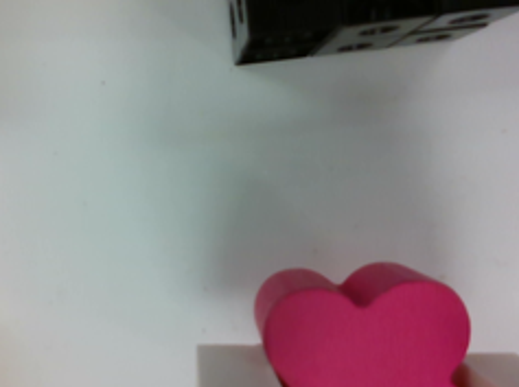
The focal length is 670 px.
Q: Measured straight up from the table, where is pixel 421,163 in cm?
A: 0.0 centimeters
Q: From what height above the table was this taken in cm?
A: 17.3 centimeters
